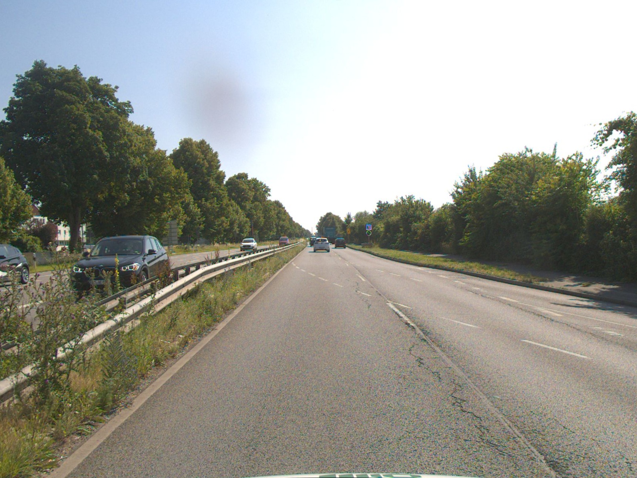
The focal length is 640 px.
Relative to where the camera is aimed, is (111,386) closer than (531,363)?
Yes

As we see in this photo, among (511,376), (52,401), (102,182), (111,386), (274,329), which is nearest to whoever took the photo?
(52,401)

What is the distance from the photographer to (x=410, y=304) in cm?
1526

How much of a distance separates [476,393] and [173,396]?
9.74 ft

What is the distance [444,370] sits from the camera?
760cm

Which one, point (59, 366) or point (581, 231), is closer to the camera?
point (59, 366)

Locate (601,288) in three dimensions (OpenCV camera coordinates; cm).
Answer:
(896, 151, 2016)

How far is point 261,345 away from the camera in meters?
9.20

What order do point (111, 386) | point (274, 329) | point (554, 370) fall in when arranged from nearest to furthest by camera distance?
point (111, 386)
point (554, 370)
point (274, 329)

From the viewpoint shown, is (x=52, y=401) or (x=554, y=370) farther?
(x=554, y=370)

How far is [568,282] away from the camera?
22.7 metres

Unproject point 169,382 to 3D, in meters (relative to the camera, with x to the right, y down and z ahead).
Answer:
(-1.57, 1.43, 6.80)

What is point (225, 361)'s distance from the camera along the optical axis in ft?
26.1

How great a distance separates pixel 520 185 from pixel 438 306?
21175mm

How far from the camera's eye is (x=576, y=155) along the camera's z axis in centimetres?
2768

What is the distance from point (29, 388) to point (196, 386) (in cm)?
189

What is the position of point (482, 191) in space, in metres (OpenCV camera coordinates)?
(10.31, -2.84, 40.03)

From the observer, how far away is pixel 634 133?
2062 centimetres

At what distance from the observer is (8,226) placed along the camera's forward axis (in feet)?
147

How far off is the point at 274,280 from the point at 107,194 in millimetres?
47787

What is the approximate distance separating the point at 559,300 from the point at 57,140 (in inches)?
1847

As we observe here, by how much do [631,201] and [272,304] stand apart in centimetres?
1478

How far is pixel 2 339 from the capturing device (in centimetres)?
669
